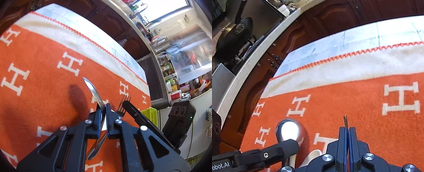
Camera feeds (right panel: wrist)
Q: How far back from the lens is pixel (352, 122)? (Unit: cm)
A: 14.3cm
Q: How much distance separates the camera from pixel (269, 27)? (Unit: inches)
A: 32.5in
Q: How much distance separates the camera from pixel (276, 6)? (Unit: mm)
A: 858mm
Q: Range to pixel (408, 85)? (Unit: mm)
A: 127mm
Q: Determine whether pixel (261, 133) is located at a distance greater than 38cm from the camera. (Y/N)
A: N
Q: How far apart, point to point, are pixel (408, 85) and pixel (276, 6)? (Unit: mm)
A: 1062mm
